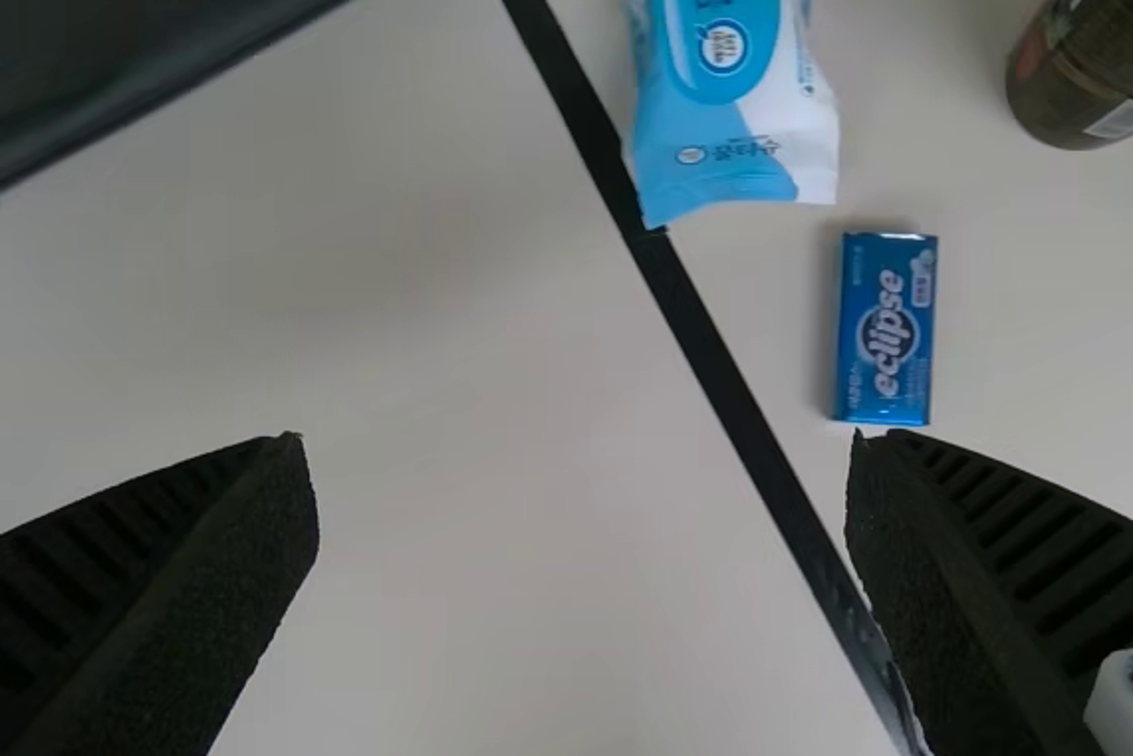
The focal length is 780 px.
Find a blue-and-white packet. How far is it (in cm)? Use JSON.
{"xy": [735, 112], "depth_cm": 29.8}
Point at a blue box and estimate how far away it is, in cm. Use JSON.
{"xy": [887, 266], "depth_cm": 31.5}
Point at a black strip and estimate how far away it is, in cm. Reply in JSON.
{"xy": [598, 141], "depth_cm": 35.0}
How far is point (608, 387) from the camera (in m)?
0.34
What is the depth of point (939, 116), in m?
0.34
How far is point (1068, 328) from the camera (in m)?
0.33
